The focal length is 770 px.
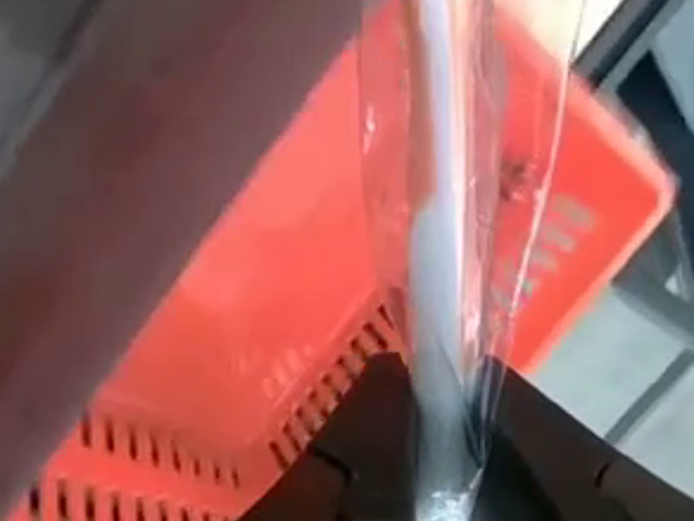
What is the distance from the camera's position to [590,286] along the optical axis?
18.9 centimetres

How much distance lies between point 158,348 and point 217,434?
0.038 metres

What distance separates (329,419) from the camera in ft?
0.282

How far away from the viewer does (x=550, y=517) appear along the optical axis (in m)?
0.065

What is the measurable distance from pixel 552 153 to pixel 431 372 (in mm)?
108

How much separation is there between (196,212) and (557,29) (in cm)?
14.2

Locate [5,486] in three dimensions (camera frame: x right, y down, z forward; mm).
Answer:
(-60, 39, 136)

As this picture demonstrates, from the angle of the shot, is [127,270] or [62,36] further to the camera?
[62,36]

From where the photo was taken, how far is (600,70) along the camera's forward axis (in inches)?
9.15

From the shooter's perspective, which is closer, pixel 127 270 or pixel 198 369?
pixel 127 270

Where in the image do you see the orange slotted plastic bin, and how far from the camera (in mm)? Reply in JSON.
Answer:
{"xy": [312, 327], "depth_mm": 243}

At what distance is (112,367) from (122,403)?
0.344ft

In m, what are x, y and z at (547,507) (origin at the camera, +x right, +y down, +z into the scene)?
(0.017, 0.021, 0.066)

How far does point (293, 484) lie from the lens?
7.0cm

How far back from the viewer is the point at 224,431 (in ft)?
0.812

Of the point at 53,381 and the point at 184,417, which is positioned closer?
the point at 53,381

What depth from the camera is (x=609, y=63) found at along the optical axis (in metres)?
0.232

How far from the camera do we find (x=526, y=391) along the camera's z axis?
0.091 m
